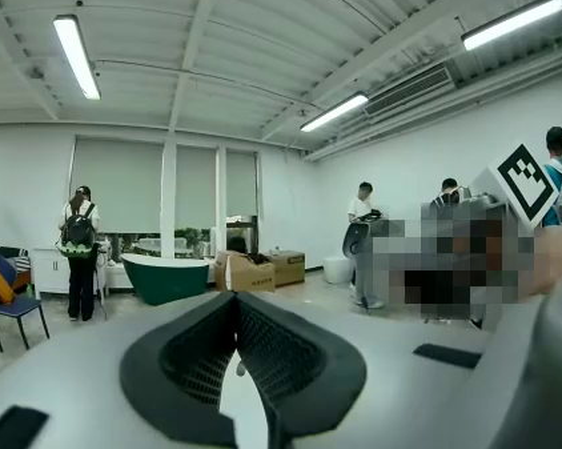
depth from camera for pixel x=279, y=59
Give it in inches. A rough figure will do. 67
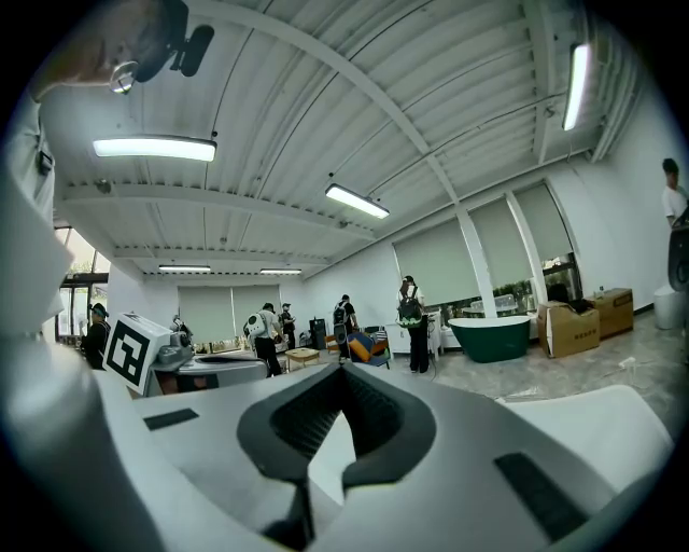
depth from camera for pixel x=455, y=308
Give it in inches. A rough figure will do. 106
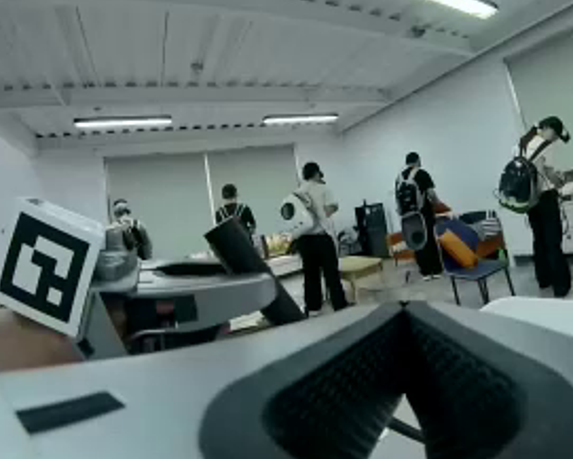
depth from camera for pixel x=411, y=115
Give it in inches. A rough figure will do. 167
